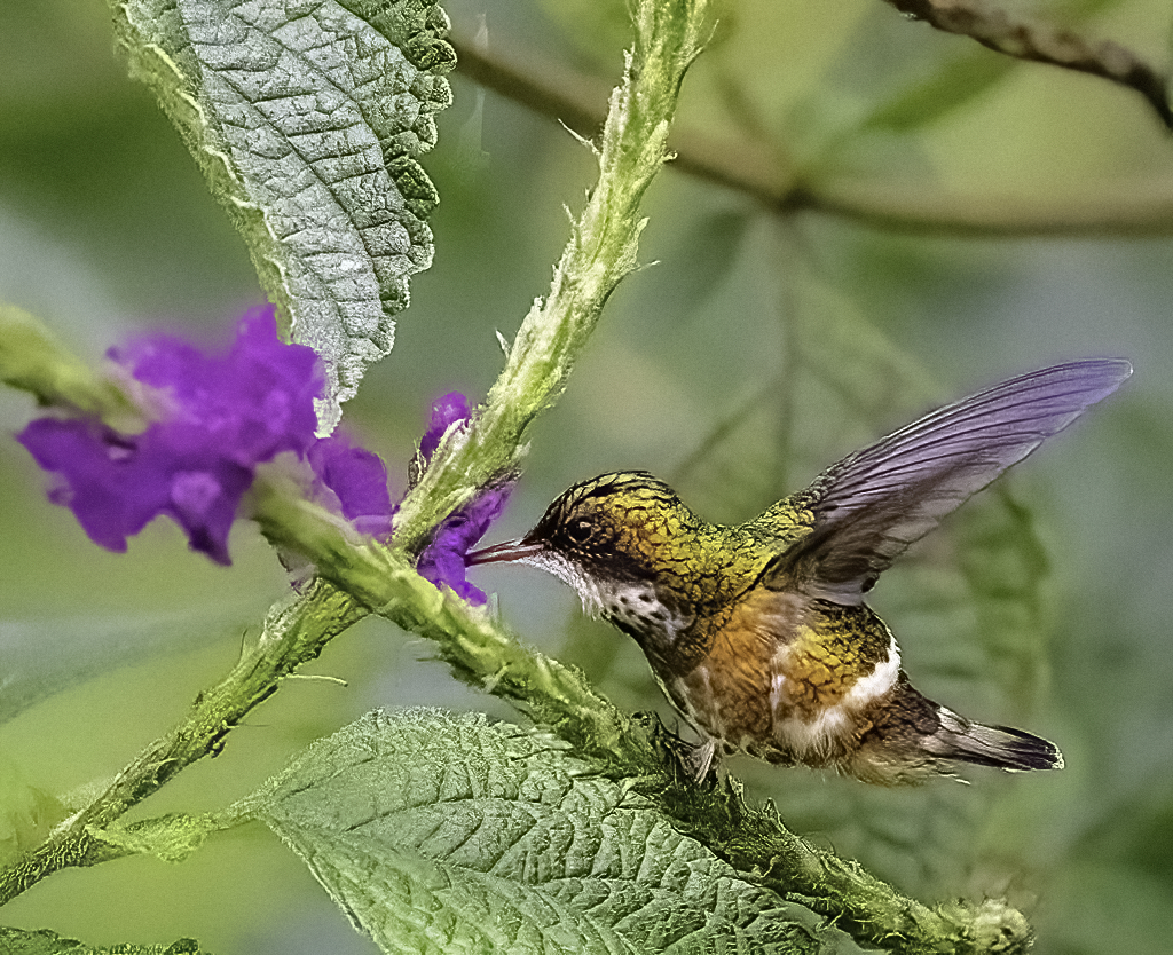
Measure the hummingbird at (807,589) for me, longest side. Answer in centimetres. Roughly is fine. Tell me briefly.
Looks like 8 cm.
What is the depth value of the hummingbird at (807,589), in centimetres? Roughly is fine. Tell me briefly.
14 cm, roughly.
